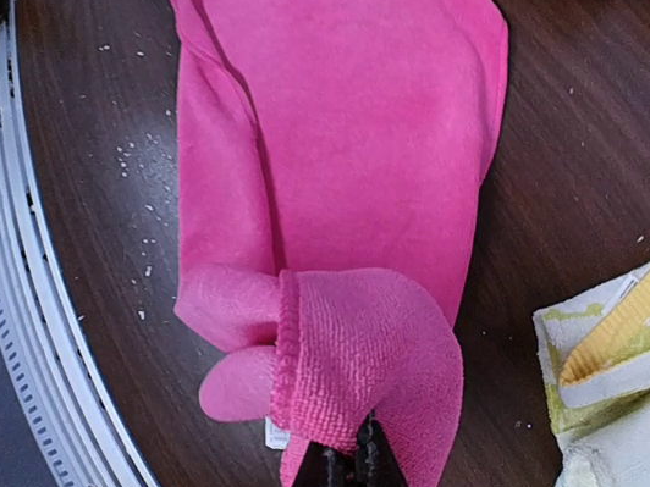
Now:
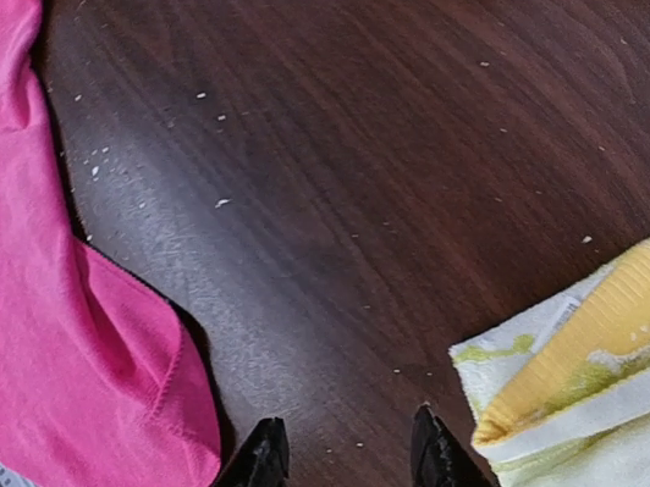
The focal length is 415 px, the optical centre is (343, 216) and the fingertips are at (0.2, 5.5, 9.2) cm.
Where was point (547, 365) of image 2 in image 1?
[615, 325]
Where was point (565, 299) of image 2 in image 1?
[626, 278]
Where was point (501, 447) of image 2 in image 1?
[579, 388]
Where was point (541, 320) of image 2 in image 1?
[608, 293]
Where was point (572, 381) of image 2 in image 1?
[632, 340]
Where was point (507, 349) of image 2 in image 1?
[582, 312]
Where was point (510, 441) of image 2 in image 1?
[586, 383]
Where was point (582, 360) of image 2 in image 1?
[640, 324]
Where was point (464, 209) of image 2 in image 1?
[550, 202]
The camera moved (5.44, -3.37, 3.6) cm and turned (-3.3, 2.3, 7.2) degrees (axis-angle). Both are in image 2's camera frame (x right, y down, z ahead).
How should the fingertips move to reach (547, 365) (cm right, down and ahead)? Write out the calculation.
Same point in image 1: (615, 325)
Lens distortion: large, but it has little effect on this depth
Corrected for the turn = (615, 325) rotated by (3.3, -2.3, -7.2) degrees = (599, 265)
Parallax in y = 265 - 365 = -100 px
Pixels from centre = 265 - 216 = 49 px
Depth = (focal length · move down - pixels from centre · move ahead) / parallax = (415 · (-3.37) - 49 · 3.6) / (-100) = (-1398.55 - 176.4) / (-100) = -1574.95 / (-100) = 15.7 cm
Right of the camera ≈ 8.8 cm
Down from the camera ≈ 6.5 cm
From the fingertips = (right, down, depth) - fingertips = (8.8, 6.5, 15.7) - (0.2, 5.5, 9.2) = (8.6, 1.0, 6.5) cm
If I closed now, would that point be between the fingertips? no
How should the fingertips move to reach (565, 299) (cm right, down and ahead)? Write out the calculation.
Same point in image 1: (626, 278)
Lens distortion: large, but it has little effect on this depth
Corrected for the turn = (626, 278) rotated by (3.3, -2.3, -7.2) degrees = (605, 219)
Parallax in y = 219 - 299 = -80 px
Pixels from centre = 219 - 216 = 3 px
Depth = (focal length · move down - pixels from centre · move ahead) / parallax = (415 · (-3.37) - 3 · 3.6) / (-80) = (-1398.55 - 10.8) / (-80) = -1409.35 / (-80) = 17.6 cm
Right of the camera ≈ 10.6 cm
Down from the camera ≈ 4.0 cm
From the fingertips = (right, down, depth) - fingertips = (10.6, 4.0, 17.6) - (0.2, 5.5, 9.2) = (10.4, -1.5, 8.4) cm
If I closed now, would that point be between the fingertips? no
